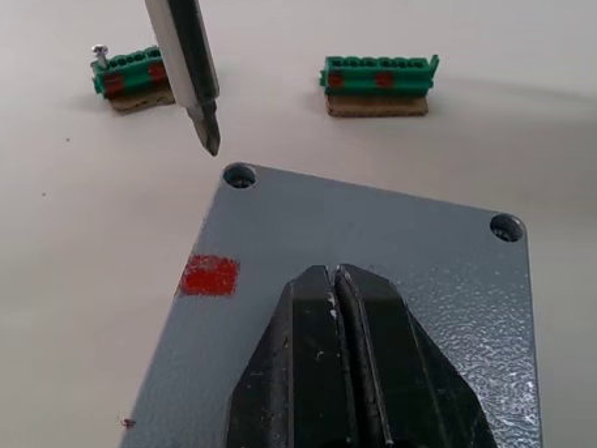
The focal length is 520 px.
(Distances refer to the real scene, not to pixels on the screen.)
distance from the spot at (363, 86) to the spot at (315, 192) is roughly ten centimetres
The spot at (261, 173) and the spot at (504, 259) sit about six centimetres from each other.
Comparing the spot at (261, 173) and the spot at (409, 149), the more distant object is the spot at (409, 149).
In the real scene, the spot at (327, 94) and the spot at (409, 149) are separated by four centimetres, point to point.
